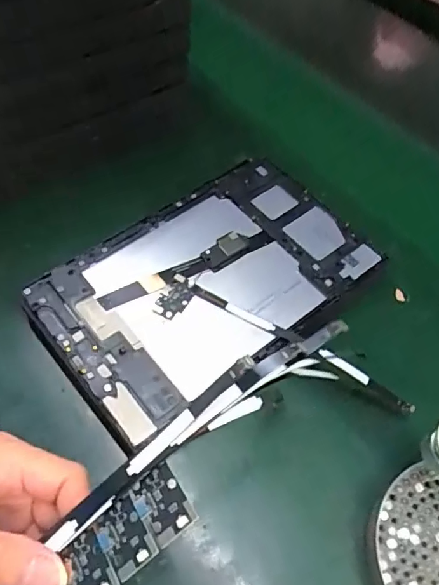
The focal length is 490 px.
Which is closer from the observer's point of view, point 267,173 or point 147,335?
point 147,335

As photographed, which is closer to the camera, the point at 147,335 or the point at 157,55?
the point at 147,335

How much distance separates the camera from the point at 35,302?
34.6cm

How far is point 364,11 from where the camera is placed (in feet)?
4.561

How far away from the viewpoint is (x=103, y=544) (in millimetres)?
208

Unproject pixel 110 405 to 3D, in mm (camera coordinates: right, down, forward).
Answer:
(-70, 73, 313)

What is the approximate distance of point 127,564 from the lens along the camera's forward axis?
20.1 cm

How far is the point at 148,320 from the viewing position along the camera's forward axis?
0.345 meters

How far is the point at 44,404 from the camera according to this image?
36.0 cm

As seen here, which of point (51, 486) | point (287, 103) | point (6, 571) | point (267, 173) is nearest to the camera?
point (6, 571)

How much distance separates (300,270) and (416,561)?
20.1cm

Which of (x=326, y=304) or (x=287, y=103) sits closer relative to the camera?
(x=326, y=304)

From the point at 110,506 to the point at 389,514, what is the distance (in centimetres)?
17.7

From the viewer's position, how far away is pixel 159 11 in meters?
0.396

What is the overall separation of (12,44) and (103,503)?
1.087ft

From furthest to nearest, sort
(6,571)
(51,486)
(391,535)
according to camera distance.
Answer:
(391,535)
(51,486)
(6,571)

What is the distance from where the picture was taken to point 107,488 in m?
0.214

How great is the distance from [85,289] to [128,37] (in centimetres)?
21.3

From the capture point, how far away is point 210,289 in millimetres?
364

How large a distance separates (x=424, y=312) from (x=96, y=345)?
0.257 m

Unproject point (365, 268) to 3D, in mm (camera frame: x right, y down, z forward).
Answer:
(112, -18, 384)

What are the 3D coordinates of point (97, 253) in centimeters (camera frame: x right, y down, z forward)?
(-9.4, -3.0, 37.4)

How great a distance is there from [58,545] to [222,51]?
1053 mm
